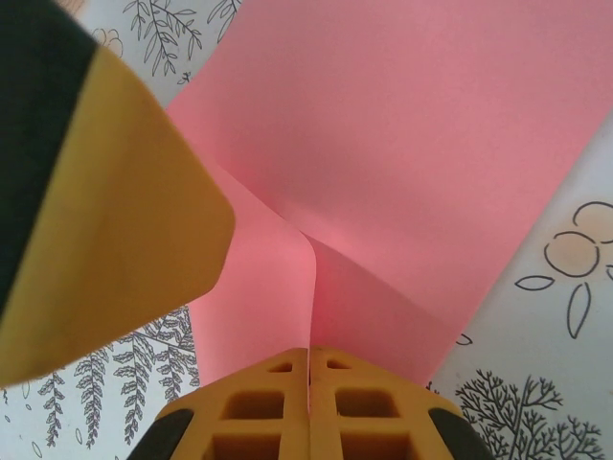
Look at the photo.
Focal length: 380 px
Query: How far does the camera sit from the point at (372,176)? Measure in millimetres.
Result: 93 mm
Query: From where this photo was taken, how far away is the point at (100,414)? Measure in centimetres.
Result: 12.4 cm
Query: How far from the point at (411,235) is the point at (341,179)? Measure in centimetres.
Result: 2.2 cm
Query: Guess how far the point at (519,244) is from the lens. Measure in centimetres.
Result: 8.0 cm
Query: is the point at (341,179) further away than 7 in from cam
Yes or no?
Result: no
